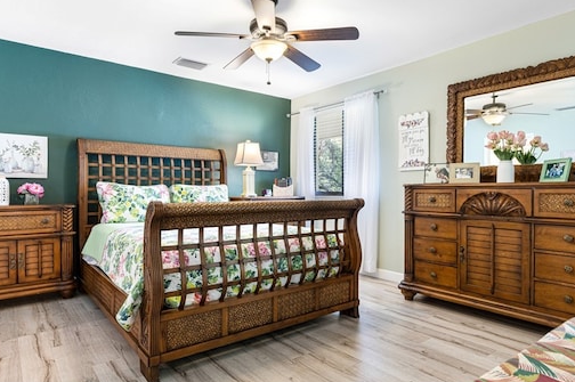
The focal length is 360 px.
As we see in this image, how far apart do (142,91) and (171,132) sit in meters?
0.59

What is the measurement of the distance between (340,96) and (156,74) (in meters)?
2.41

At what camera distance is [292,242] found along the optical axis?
8.87ft

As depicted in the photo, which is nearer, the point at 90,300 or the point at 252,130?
the point at 90,300

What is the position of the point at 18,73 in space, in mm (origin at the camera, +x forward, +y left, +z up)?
(3702, 2698, 1178)

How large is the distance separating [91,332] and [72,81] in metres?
2.71

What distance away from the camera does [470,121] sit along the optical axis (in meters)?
3.62

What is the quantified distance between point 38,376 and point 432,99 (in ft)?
13.5

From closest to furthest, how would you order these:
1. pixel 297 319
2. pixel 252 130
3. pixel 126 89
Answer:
pixel 297 319, pixel 126 89, pixel 252 130

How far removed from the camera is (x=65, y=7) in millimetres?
2955

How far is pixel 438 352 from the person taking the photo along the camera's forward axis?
2413mm

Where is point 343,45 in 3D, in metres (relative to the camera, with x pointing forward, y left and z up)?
(3.70, -0.57, 1.48)

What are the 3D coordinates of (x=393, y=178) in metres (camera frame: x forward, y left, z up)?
(4.34, -1.27, 0.15)

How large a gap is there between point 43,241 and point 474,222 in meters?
3.96

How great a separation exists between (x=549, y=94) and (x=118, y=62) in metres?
4.39

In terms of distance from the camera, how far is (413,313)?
10.6 feet

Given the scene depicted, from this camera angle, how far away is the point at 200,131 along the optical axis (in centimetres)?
494

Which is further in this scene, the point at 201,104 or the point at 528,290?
the point at 201,104

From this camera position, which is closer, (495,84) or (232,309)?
(232,309)

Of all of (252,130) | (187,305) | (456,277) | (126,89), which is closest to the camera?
(187,305)

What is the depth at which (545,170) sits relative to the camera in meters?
2.92

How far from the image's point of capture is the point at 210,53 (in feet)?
12.9

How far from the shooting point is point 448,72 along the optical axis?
3.80 metres
